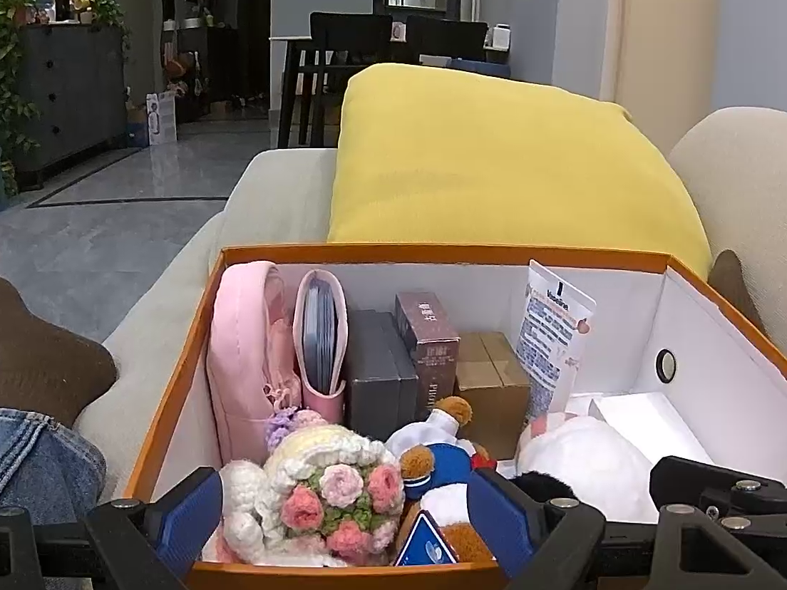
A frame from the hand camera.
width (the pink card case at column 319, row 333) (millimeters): 25
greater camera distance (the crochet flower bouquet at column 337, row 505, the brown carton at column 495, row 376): brown carton
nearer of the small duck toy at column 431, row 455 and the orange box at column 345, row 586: orange box
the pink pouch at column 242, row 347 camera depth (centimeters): 23.7
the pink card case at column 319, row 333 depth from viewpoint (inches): 10.2
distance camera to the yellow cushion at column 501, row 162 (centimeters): 48.2
